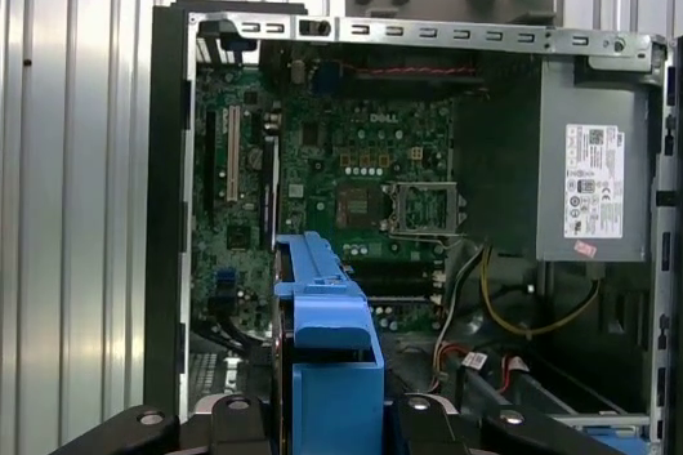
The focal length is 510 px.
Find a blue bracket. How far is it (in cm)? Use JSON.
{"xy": [335, 387], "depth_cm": 12.1}
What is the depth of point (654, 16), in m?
0.52
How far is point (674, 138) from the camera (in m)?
0.34
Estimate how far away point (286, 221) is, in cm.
46.8
